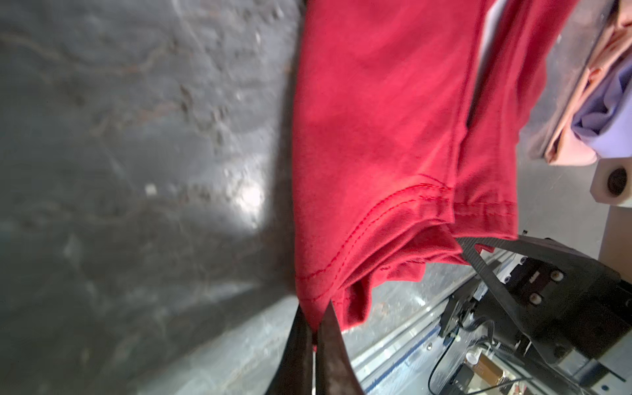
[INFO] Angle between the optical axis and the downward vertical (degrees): 43
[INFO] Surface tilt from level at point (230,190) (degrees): 0
